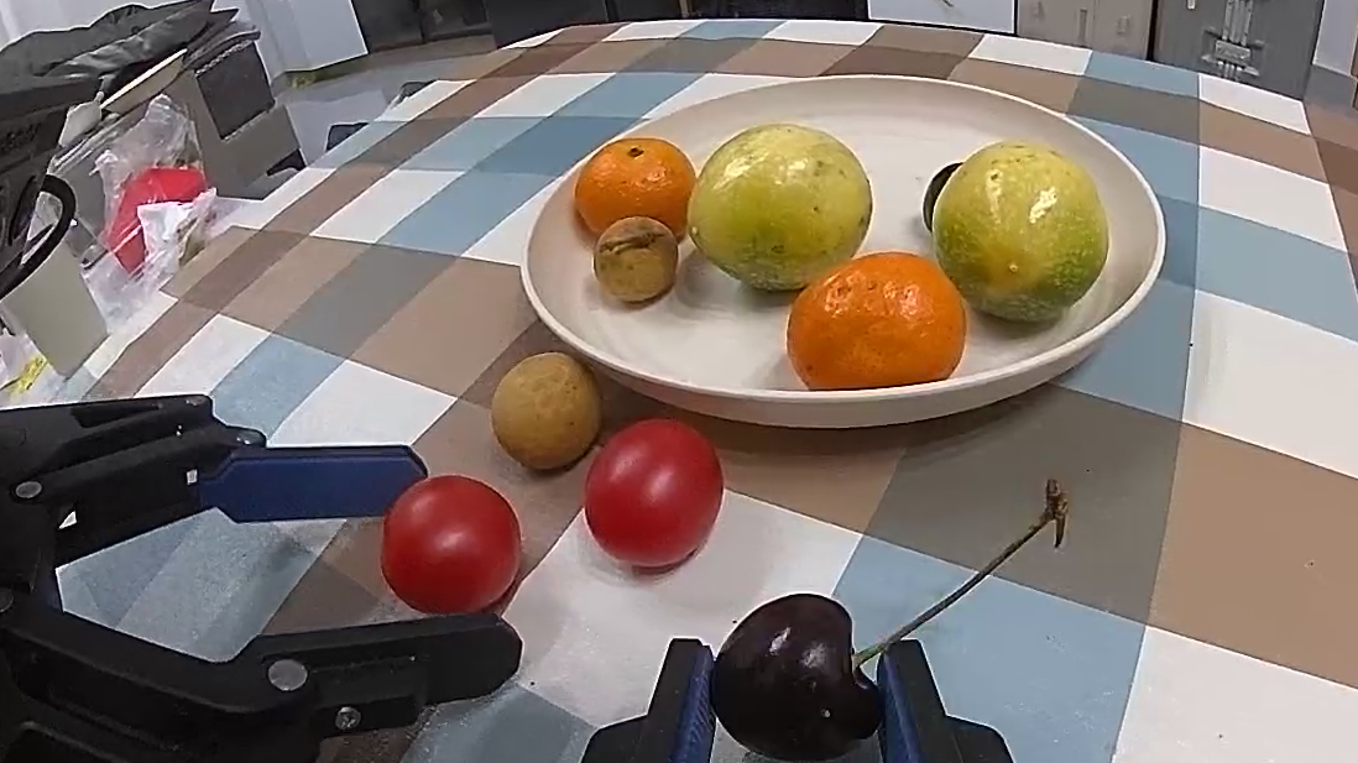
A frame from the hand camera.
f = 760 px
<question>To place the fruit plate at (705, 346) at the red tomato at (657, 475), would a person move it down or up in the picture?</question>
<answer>Down.</answer>
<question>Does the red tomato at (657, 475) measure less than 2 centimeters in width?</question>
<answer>No.</answer>
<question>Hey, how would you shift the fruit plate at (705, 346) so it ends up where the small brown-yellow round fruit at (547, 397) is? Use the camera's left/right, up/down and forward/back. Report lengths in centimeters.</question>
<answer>3.7 centimeters left; 1.9 centimeters down; 4.1 centimeters back.</answer>
